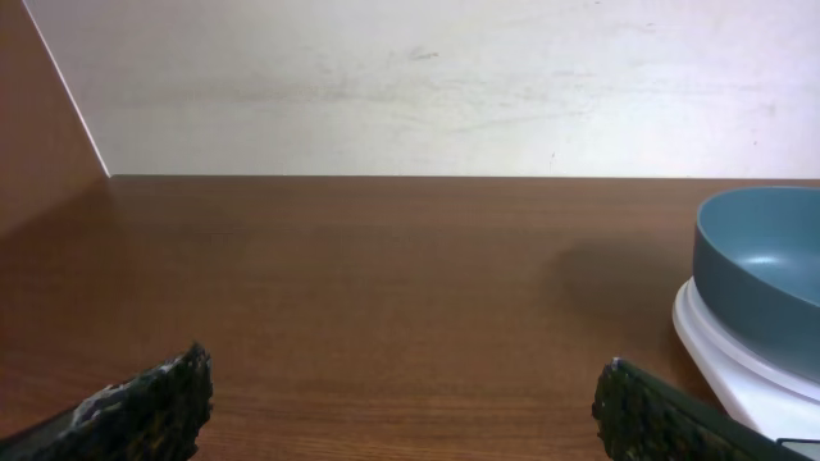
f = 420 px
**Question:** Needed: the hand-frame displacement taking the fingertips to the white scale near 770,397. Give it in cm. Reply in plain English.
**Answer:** Move the gripper 22.1 centimeters to the right, 13.1 centimeters down and 11.2 centimeters forward.

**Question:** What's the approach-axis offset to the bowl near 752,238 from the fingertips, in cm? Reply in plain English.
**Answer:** That'd be 22.4 centimeters.

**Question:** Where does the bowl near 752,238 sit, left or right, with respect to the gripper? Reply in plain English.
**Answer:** The answer is right.

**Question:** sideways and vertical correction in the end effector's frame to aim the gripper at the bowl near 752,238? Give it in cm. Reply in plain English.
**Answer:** The alignment correction needed for the bowl near 752,238 in the tool frame is 27.4 centimeters to the right and 7.9 centimeters down.

